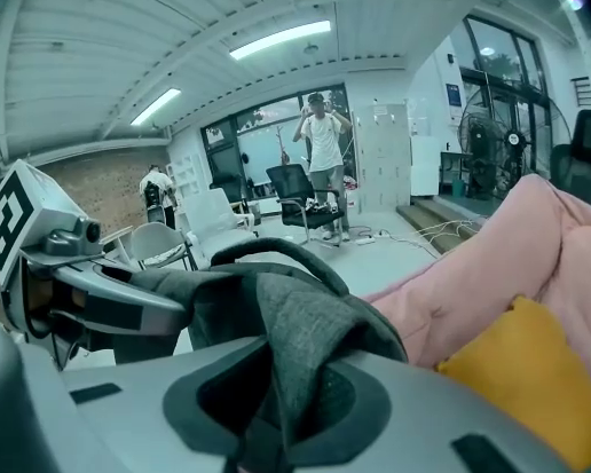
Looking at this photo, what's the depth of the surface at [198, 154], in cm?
Roughly 382.7 centimeters.

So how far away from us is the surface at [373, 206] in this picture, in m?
I'd say 3.176 meters.

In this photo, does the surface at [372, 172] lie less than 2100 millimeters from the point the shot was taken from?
no

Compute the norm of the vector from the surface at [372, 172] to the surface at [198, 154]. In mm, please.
Around 4016 millimeters.

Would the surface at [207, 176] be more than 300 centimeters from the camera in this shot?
yes

